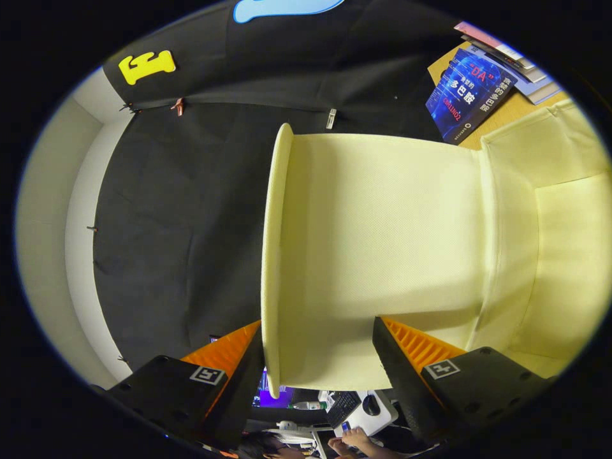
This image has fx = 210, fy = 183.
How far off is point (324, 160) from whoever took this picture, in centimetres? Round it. About 16 cm.
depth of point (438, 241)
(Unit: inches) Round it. The depth is 5 in.
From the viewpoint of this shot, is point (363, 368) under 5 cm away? nope
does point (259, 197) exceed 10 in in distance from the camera yep
